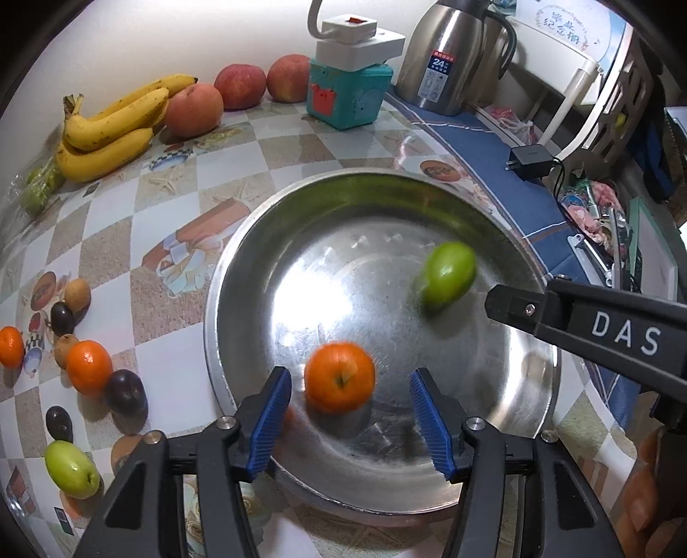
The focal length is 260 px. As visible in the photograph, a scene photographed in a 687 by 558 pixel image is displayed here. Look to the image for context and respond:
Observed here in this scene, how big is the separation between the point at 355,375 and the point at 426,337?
0.069m

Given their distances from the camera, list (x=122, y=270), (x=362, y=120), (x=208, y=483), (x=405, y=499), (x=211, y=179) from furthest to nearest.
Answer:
(x=362, y=120) > (x=211, y=179) > (x=122, y=270) > (x=405, y=499) > (x=208, y=483)

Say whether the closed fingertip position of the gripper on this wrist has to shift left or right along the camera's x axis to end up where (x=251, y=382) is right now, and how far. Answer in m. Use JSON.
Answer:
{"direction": "left", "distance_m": 0.049}

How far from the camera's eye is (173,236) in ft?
0.552

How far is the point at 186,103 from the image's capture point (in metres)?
0.183

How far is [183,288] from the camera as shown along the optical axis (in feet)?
0.509

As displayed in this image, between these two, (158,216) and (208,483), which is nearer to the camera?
(208,483)

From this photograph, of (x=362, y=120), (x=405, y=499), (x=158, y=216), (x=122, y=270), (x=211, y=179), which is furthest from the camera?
(x=362, y=120)

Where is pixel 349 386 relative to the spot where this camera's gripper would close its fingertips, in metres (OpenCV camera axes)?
(0.001, 0.005, -0.009)

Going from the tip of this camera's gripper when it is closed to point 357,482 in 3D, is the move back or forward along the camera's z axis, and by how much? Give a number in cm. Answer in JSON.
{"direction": "back", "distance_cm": 1.8}

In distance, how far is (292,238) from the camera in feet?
0.565

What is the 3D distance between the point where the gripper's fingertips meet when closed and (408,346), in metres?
0.054

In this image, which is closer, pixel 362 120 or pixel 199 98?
pixel 199 98

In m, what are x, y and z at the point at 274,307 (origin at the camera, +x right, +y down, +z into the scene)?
(-0.045, 0.003, 0.159)

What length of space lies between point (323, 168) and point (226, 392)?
0.205 metres

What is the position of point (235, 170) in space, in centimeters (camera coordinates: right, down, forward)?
(-10.4, -12.2, 20.6)

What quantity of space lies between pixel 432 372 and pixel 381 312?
0.052m

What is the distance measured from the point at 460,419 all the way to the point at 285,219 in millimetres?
151

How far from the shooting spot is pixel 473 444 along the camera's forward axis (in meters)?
0.063

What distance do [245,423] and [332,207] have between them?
158mm

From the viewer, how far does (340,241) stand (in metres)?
0.189

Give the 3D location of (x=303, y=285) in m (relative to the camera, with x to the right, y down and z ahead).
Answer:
(-0.029, -0.011, 0.171)

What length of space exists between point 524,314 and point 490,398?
0.089 metres

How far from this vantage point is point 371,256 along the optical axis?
0.190 metres

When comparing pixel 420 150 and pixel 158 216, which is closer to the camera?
pixel 158 216

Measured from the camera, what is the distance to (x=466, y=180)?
260mm

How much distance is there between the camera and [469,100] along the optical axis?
42.3 cm
